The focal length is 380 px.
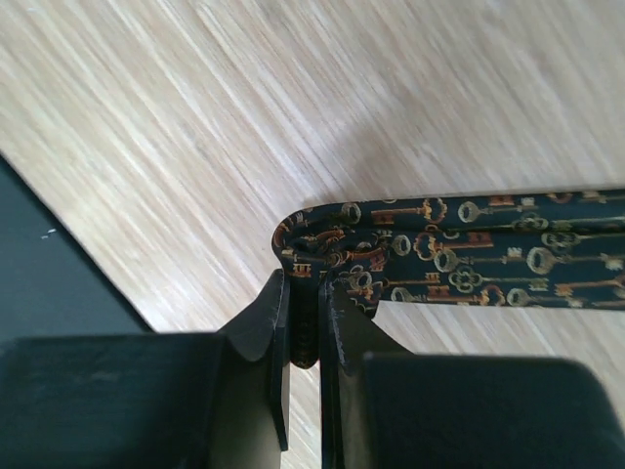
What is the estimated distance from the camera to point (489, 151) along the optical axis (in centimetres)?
15.1

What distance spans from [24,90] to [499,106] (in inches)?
8.49

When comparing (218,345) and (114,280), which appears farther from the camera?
(114,280)

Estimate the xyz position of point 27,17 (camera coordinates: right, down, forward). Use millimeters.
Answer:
(-130, -98, 172)

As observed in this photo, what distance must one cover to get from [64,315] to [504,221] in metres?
0.23

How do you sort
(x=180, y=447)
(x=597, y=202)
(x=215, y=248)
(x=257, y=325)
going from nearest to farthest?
(x=180, y=447) < (x=257, y=325) < (x=597, y=202) < (x=215, y=248)

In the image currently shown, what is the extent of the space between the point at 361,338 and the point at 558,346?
13.5cm

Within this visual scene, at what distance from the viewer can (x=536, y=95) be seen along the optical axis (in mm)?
142

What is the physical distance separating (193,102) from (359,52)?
0.07m

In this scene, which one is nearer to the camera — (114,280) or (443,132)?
(443,132)

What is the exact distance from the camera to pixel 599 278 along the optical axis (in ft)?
0.49

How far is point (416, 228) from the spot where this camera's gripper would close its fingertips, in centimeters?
5.1

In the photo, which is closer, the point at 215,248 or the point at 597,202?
the point at 597,202

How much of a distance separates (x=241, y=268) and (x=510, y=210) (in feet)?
0.40

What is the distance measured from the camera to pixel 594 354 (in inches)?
6.59

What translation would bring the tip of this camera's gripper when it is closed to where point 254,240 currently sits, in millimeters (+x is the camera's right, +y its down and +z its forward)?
(-26, -15, 34)

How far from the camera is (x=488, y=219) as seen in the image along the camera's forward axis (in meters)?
0.15

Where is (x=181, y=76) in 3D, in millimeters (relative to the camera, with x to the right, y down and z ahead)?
(-58, -69, 167)

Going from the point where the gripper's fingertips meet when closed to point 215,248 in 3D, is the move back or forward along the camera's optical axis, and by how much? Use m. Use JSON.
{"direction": "forward", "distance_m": 0.039}

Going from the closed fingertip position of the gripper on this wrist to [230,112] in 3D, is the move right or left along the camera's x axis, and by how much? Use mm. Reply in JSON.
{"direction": "left", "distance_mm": 34}

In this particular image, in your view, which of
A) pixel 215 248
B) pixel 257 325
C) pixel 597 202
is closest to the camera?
pixel 257 325

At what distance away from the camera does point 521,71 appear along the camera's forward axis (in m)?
0.14

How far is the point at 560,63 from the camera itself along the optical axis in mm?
138

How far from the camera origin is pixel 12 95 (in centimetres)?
18.6

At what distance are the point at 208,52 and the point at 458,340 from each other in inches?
6.70

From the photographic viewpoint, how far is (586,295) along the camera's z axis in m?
0.15

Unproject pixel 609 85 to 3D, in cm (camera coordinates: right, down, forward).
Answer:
(10.7, -5.4, 13.7)
